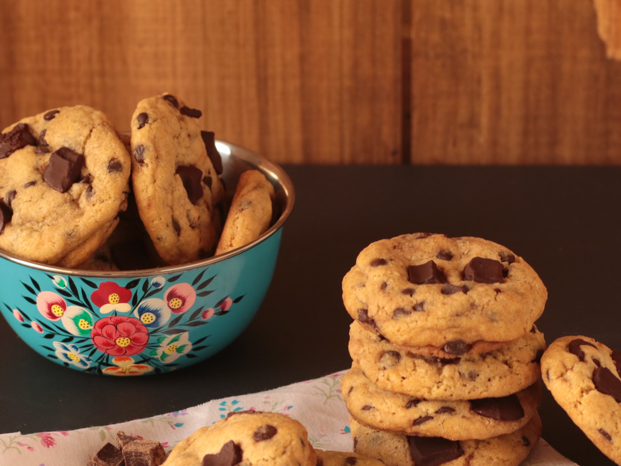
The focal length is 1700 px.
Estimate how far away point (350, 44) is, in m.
1.002
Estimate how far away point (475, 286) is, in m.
0.641
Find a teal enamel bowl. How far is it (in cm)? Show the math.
Position in the image: (141, 297)
Endpoints: (14, 329), (276, 261)
Apparent size = sqrt((276 - 14)**2 + (329 - 261)**2) = 271 px
Real size ~ 11.4 cm
Distance from the camera = focal length * real size / apparent size = 1700 * 11.4 / 271 = 71.5 cm
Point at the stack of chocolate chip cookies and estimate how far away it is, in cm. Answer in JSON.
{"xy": [444, 357], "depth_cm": 63.9}
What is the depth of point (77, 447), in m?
0.684
